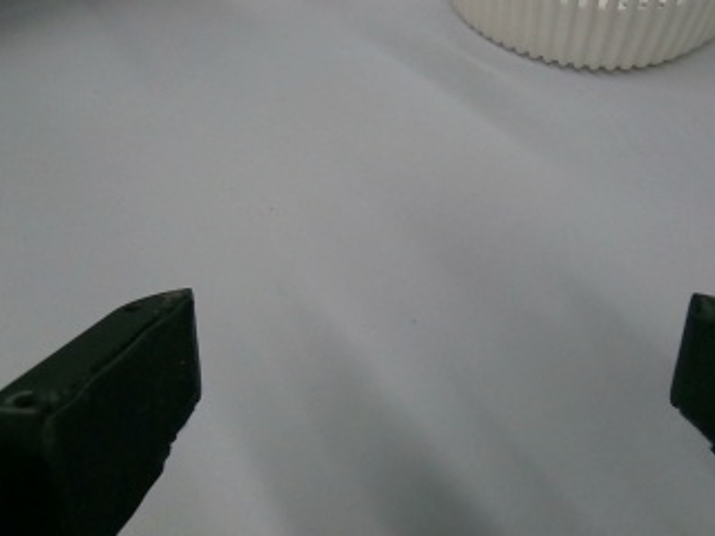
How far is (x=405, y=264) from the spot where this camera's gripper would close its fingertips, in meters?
0.067

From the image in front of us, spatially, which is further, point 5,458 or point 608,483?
point 608,483

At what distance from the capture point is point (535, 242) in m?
0.174

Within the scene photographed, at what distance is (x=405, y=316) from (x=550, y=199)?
0.244 feet

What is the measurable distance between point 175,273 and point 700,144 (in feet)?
0.710

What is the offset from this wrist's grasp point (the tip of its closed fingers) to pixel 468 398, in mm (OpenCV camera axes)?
(19, 31, 35)

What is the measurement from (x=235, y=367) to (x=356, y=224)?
0.230 feet

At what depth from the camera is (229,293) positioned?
0.602ft

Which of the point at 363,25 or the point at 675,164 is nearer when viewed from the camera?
the point at 675,164

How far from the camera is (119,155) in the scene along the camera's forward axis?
241 millimetres

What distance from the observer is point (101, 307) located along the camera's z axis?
0.622ft

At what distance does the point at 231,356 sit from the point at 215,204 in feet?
0.241

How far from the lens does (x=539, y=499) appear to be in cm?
12.8

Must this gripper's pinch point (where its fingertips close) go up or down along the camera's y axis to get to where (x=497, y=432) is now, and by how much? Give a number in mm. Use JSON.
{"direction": "down", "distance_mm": 40}

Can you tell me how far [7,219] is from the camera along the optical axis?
0.226 metres

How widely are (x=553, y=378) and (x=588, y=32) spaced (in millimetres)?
155

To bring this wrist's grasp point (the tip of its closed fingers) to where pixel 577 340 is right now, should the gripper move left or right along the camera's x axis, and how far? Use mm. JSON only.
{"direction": "right", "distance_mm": 55}

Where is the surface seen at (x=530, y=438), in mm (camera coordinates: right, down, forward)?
(50, 50, 137)

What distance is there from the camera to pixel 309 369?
0.161m

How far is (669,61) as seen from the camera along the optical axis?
218 millimetres

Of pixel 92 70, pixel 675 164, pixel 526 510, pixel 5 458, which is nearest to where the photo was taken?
pixel 5 458

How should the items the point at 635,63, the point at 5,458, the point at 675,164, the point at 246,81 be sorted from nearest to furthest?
the point at 5,458, the point at 675,164, the point at 635,63, the point at 246,81

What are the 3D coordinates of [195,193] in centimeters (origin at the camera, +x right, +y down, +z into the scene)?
(-7.1, -3.3, 21.7)

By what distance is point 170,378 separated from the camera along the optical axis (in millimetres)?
79

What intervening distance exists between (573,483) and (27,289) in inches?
8.29

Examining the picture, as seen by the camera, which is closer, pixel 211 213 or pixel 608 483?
pixel 608 483

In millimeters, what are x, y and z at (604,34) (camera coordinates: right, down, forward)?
(108, -102, 204)
